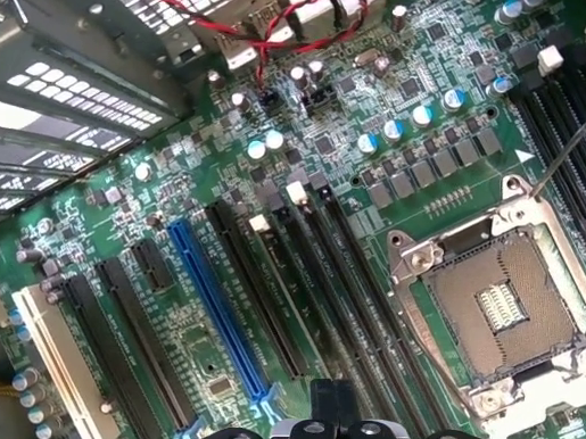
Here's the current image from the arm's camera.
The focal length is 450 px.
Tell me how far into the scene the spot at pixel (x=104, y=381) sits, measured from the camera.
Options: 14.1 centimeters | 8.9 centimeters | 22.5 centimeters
22.5 centimeters
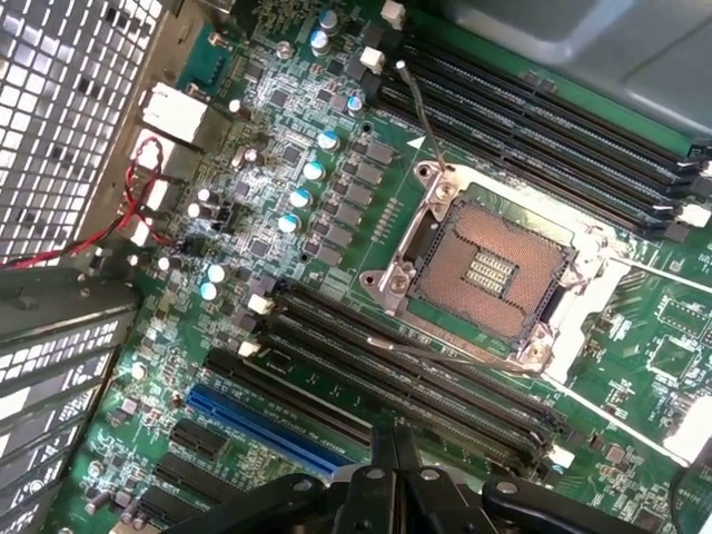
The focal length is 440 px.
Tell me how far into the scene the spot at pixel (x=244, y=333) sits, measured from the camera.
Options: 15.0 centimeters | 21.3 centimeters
21.3 centimeters
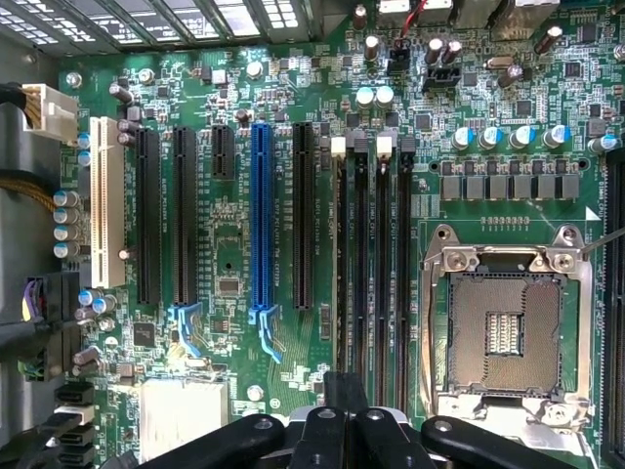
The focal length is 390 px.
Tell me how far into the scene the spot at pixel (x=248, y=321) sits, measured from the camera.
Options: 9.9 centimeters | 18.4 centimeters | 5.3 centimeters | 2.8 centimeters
18.4 centimeters
